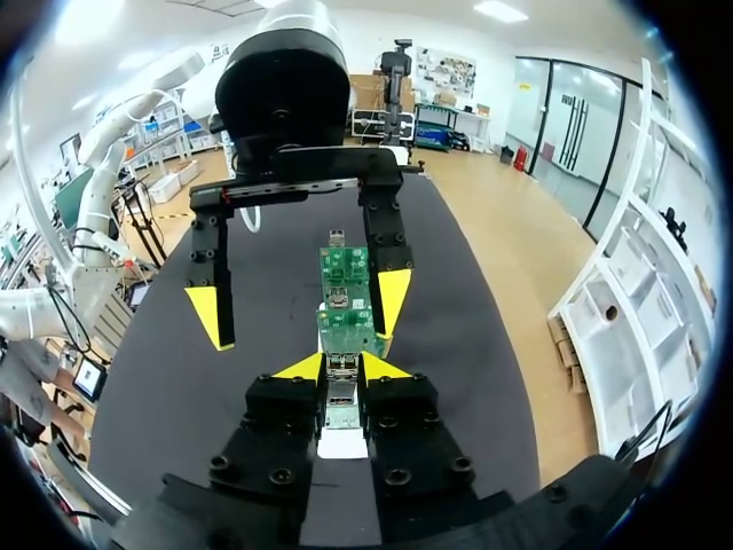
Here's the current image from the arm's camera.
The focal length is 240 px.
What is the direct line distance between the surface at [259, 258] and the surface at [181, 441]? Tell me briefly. Around 35.5 cm.
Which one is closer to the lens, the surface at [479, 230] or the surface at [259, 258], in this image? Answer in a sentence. The surface at [259, 258] is nearer.
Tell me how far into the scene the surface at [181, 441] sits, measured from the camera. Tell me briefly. 19.3 cm from the camera.
